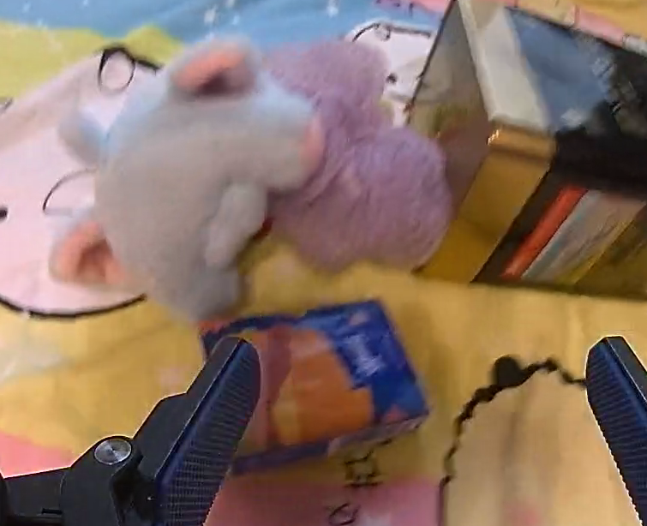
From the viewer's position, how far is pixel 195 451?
0.286ft

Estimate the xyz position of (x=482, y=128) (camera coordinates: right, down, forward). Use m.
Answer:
(0.056, -0.048, 0.178)

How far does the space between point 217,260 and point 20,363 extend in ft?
0.298

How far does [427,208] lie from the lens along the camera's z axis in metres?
0.201

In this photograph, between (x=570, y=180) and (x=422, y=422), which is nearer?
(x=570, y=180)

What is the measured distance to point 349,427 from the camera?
0.553 feet

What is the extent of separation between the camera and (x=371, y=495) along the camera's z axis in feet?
0.589

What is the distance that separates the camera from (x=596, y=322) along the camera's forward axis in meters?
0.245

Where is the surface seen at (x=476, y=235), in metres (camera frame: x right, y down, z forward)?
(0.062, -0.011, 0.207)

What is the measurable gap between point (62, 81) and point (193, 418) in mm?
232

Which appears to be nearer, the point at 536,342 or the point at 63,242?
the point at 63,242

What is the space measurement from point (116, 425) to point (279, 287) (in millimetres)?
90

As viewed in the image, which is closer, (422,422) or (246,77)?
(246,77)

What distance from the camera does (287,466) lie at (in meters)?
0.182

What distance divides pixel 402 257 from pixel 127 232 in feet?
0.351

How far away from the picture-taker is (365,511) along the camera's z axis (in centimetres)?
17.6

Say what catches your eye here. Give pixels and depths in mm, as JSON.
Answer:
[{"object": "grey plush toy", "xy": [200, 175], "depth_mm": 161}, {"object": "small blue-and-orange carton", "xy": [337, 389], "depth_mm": 175}, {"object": "cartoon blanket", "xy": [2, 389], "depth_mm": 170}]

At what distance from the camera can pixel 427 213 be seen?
0.201 meters
